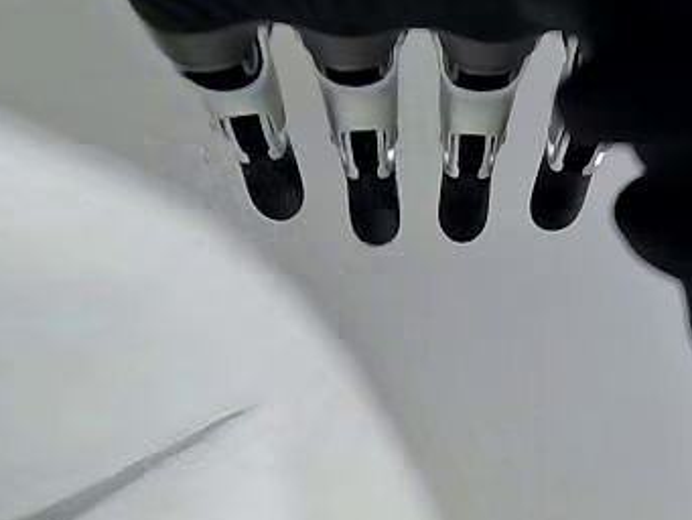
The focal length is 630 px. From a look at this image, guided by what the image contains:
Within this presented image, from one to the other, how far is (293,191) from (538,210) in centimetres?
7.9

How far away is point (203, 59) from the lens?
11.8cm

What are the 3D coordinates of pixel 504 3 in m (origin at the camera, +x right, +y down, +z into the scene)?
(0.017, -0.027, 0.070)

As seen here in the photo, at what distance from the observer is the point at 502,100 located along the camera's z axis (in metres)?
0.162

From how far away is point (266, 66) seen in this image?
13.7 cm

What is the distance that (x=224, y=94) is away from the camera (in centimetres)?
13.9

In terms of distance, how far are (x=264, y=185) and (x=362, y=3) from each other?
10.0 centimetres

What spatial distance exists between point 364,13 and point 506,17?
0.055 ft

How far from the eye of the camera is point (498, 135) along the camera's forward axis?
0.180 metres

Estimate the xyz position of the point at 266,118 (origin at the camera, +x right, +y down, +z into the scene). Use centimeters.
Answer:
(-1.7, -3.2, 15.4)

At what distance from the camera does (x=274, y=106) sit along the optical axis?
0.506ft

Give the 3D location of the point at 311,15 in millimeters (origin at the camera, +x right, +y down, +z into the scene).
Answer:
(-4, -29, 83)

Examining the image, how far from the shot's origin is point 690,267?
60mm

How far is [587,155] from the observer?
0.574 feet

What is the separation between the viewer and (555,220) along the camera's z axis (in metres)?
0.202
